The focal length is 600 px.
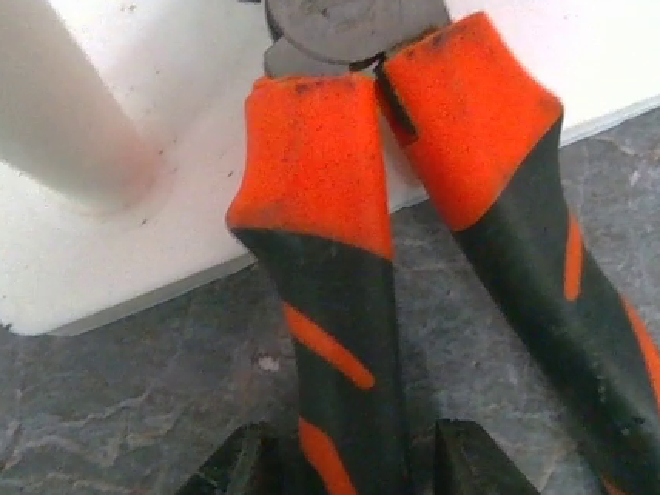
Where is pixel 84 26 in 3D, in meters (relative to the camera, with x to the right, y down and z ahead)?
(-0.036, -0.032, 0.090)

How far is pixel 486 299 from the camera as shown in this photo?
10.5 centimetres

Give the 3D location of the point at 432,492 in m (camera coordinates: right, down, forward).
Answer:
(0.017, 0.041, 0.099)

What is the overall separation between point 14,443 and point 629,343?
0.093 meters

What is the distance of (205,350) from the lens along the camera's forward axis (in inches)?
3.93

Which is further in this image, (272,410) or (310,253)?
(272,410)

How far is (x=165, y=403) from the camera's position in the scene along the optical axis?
0.098 metres

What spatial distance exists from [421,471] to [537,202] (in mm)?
52

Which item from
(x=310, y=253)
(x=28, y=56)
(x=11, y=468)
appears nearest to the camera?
(x=28, y=56)

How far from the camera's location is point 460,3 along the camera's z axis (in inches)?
3.69

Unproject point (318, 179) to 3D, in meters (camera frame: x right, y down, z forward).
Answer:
(-0.001, -0.008, 0.071)

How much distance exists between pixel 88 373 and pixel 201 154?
4.0 centimetres

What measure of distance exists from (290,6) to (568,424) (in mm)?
82

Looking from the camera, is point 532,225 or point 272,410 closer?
point 532,225

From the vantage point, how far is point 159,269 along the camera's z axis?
0.086m

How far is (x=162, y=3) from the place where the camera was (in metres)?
0.092

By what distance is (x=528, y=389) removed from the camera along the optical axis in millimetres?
103

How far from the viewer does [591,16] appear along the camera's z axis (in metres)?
0.094

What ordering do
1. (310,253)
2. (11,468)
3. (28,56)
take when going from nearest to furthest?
1. (28,56)
2. (310,253)
3. (11,468)

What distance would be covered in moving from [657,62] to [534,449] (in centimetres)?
6.7

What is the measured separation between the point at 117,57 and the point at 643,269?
96 millimetres

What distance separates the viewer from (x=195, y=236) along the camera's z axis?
0.287 ft
